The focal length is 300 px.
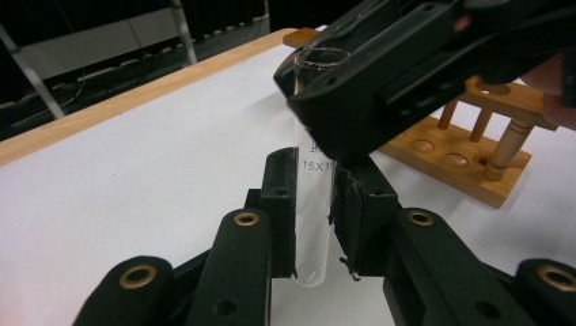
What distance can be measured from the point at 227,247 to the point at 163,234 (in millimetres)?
197

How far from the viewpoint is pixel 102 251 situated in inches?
8.88

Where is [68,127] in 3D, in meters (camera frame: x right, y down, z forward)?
(-0.295, -0.049, 0.393)

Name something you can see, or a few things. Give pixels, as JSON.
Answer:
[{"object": "clear glass test tube", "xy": [313, 204]}]

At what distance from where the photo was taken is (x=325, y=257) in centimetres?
10.3

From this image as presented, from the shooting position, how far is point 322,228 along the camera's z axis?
0.10 metres

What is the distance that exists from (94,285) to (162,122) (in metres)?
0.20

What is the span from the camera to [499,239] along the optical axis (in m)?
0.22

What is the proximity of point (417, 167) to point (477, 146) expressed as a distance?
60mm

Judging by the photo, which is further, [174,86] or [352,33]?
[174,86]

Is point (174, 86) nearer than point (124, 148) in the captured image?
No

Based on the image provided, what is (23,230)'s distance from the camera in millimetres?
246

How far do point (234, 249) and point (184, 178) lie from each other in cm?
23.5

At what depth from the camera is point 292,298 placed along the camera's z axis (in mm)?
193

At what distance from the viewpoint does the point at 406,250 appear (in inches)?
2.52

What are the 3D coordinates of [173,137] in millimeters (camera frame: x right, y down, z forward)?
(-129, -29, 330)

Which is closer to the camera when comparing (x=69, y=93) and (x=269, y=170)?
(x=269, y=170)

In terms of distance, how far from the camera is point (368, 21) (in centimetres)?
8.7
